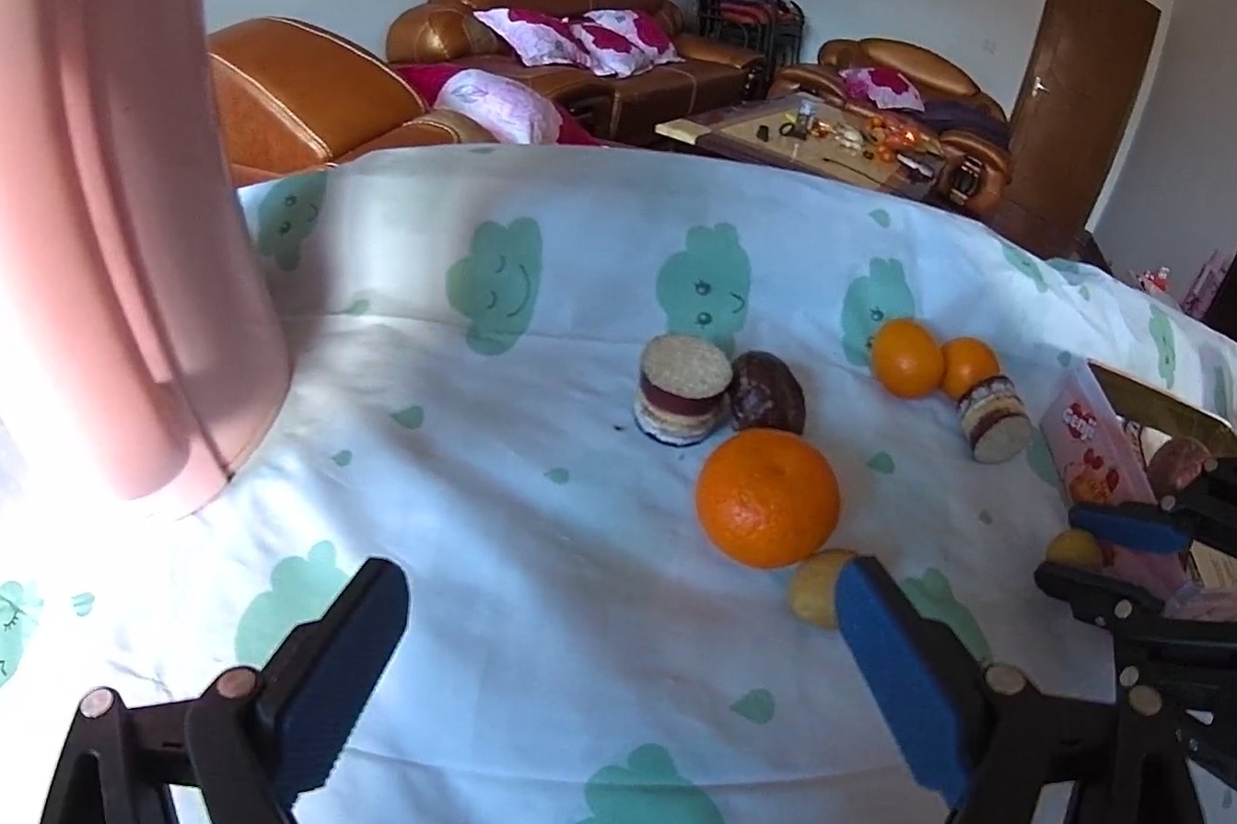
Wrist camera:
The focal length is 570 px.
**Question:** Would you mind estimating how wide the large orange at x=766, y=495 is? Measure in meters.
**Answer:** about 0.045 meters

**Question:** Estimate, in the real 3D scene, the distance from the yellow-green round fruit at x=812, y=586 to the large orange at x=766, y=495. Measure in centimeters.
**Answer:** about 3.2 centimeters

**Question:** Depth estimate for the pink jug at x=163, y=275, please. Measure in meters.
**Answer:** about 0.128 meters

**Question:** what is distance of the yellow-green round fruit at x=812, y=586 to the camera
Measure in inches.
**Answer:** about 6.3 inches

